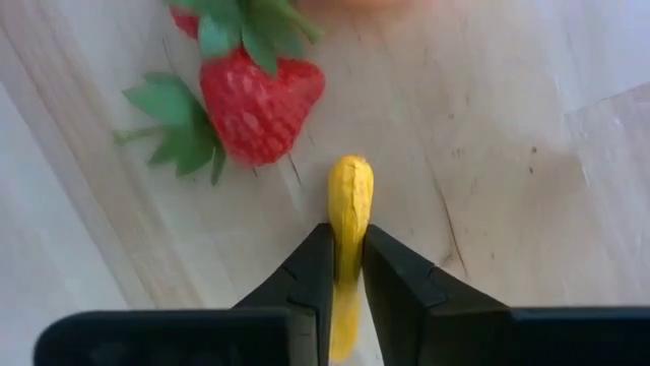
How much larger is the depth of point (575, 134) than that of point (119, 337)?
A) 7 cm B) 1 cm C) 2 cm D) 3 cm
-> A
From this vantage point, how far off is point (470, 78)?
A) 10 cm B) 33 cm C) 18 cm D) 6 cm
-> A
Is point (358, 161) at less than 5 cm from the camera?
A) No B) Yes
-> A
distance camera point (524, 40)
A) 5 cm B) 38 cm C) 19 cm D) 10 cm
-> D
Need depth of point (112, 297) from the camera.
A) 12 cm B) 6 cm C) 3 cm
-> A
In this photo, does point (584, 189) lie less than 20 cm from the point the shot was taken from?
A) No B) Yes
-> B
